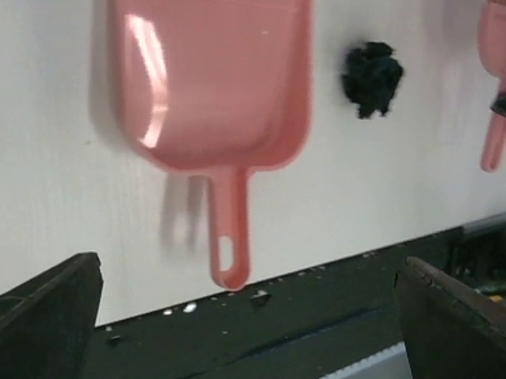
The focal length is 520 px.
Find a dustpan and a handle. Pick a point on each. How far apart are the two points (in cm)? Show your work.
Dustpan: at (212, 46), depth: about 34.0 cm
Handle: at (227, 184), depth: about 34.1 cm
Gap across the image: about 9.2 cm
Depth gap = 34.1 - 34.0 = 0.1 cm
Distance = sqrt(gap across the image^2 + depth gap^2) = sqrt(9.2^2 + 0.1^2) = 9.2 cm
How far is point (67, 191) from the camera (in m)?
0.313
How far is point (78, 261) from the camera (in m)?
0.137
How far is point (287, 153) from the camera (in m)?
0.366
